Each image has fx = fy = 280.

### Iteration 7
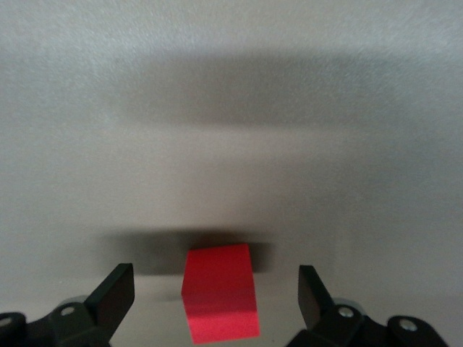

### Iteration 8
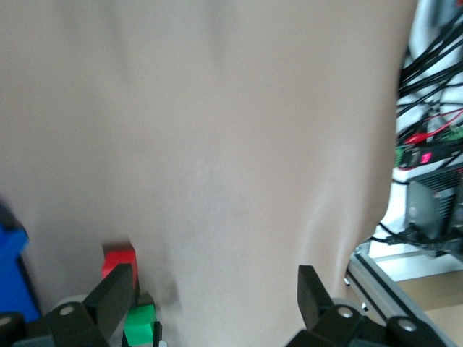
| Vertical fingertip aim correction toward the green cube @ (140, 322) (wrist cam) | Down. |
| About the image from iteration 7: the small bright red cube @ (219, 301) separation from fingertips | 1.1 in. |
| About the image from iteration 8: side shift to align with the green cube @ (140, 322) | Left: 4.8 in. |
